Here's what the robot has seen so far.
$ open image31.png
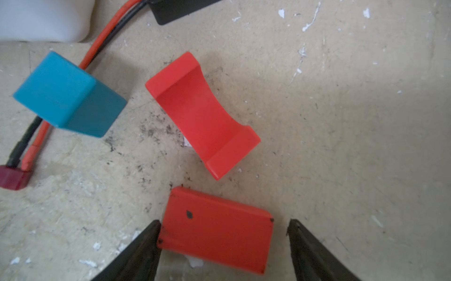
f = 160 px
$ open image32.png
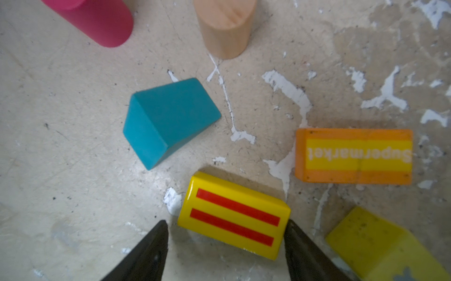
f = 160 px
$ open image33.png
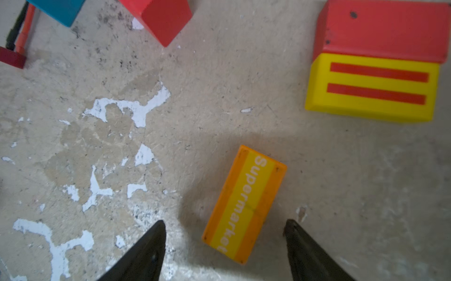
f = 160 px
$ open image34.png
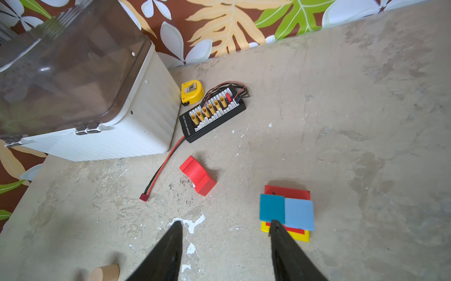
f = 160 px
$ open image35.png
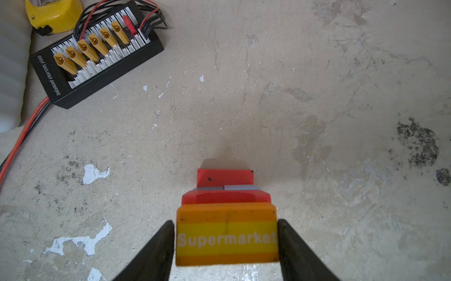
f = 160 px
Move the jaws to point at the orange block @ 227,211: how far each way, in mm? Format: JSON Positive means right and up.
{"right_mm": 2, "up_mm": 18}
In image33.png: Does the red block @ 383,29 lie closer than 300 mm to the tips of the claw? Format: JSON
{"result": true}
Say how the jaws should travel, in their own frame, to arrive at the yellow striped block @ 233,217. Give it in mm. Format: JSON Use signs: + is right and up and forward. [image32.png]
{"right_mm": 6, "up_mm": 11, "forward_mm": 0}
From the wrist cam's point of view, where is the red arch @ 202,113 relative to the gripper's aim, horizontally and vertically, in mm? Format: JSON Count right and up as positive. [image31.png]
{"right_mm": -12, "up_mm": 56}
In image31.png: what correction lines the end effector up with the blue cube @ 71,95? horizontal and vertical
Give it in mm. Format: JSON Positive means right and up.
{"right_mm": -77, "up_mm": 70}
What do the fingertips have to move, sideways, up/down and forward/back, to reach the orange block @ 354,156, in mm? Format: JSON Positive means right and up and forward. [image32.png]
{"right_mm": 72, "up_mm": 41, "forward_mm": 11}
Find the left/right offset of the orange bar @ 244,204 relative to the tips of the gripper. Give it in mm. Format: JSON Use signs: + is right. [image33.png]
{"right_mm": 12}
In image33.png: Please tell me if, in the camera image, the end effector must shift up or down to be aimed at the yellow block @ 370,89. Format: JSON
{"result": "up"}
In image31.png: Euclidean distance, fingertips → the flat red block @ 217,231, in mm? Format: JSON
{"result_mm": 11}
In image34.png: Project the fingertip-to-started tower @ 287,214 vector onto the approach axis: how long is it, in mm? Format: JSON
{"result_mm": 66}
